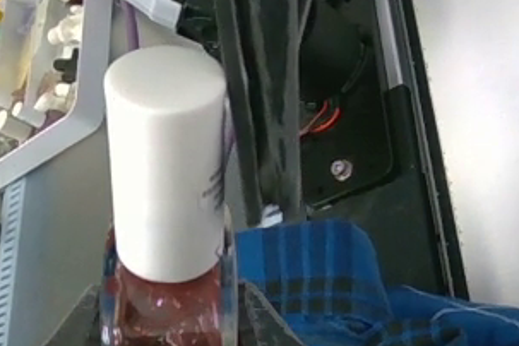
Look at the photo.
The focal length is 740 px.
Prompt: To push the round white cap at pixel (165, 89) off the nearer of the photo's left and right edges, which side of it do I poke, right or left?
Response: right

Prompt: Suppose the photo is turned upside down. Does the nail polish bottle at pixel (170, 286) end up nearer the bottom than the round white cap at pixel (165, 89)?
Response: no

